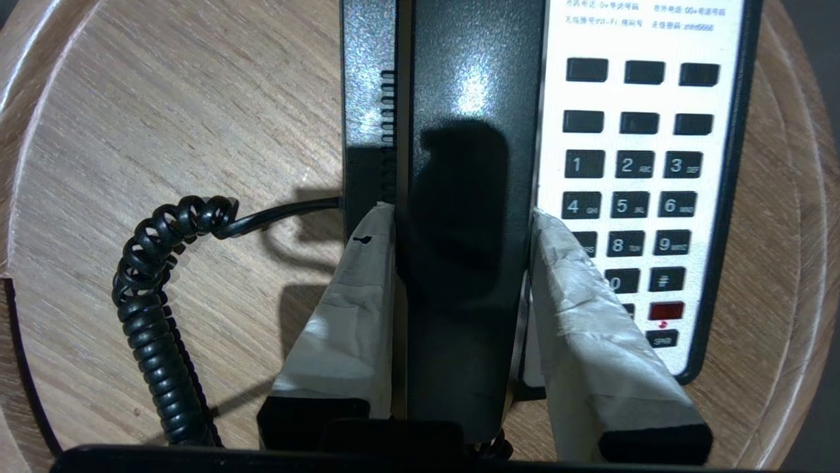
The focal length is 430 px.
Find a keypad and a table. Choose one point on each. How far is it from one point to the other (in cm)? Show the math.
Keypad: pixel (630, 198), depth ~ 16.3 cm
Table: pixel (165, 112), depth ~ 17.7 cm
Gap in the image plane ~ 19.2 cm
Depth gap = 17.7 - 16.3 = 1.4 cm
Straight-line distance = sqrt(gap in the image plane**2 + depth gap**2) = sqrt(19.2**2 + 1.4**2) = 19.3 cm
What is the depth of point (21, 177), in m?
0.171
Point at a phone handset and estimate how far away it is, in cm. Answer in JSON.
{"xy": [469, 165], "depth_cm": 13.2}
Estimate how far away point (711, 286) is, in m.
0.176
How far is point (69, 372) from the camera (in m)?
0.178
